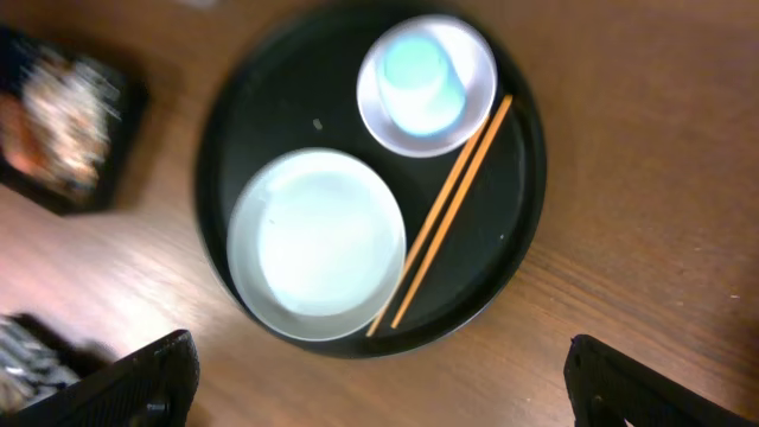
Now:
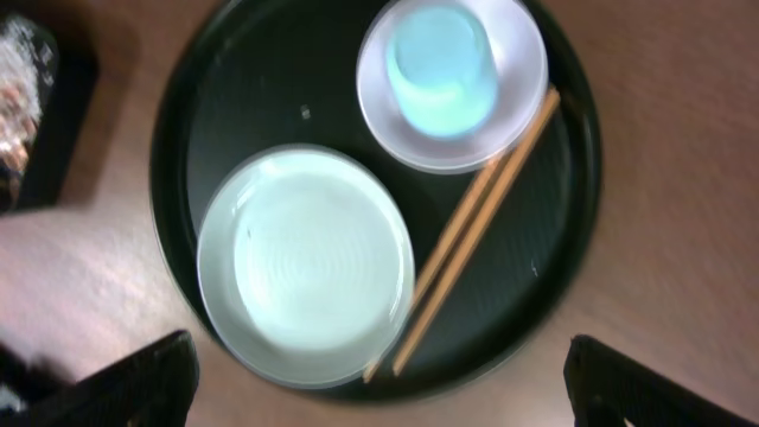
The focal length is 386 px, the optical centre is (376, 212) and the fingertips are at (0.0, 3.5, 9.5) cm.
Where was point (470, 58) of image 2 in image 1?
[437, 71]
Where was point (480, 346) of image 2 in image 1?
[461, 303]
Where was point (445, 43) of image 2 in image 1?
[418, 61]
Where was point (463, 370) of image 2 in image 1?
[447, 324]
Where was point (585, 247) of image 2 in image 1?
[538, 214]
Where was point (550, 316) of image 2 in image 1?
[514, 270]
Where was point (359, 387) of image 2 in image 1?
[363, 341]
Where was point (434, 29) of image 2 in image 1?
[410, 51]
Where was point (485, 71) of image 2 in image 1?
[451, 81]
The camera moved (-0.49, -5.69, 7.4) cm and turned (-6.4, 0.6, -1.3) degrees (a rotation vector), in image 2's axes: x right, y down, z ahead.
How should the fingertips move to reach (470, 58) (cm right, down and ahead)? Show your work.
Match in image 1: (437, 71)
Lens distortion: small
Without the rotation = (437, 71) rotated by (6.4, -0.6, 1.3) degrees = (440, 22)
Parallax in y = 22 − 58 = -36 px
Pixels from centre = 22 − 212 = -190 px
Depth = (focal length × move down − pixels from centre × move ahead) / parallax = (386 × (-5.69) − (-190) × 7.4) / (-36) = (-2196.34 − (-1406)) / (-36) = -790.34 / (-36) = 22.0 cm
Right of the camera = (x − centre x) × depth / focal length = (470 − 376) × 22.0 / 386 = 5.4 cm
Down from the camera = (y − centre y) × depth / focal length = (58 − 212) × 22.0 / 386 = -8.8 cm
Offset = (right, down, depth) − fingertips = (5.4, -8.8, 22.0) − (0.0, 3.5, 9.5) = (5.4, -12.3, 12.5) cm
Is that point where the fingertips would close? no
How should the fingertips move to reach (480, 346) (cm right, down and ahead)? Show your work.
Match in image 1: (461, 303)
Lens distortion: small
Without the rotation = (461, 303) rotated by (6.4, -0.6, 1.3) degrees = (454, 260)
Parallax in y = 260 − 346 = -86 px
Pixels from centre = 260 − 212 = 48 px
Depth = (focal length × move down − pixels from centre × move ahead) / parallax = (386 × (-5.69) − 48 × 7.4) / (-86) = (-2196.34 − 355.2) / (-86) = -2551.54 / (-86) = 29.7 cm
Right of the camera ≈ 8.1 cm
Down from the camera ≈ 10.5 cm
Offset = (right, down, depth) − fingertips = (8.1, 10.5, 29.7) − (0.0, 3.5, 9.5) = (8.1, 7.0, 20.2) cm
Is that point where the fingertips would close? no
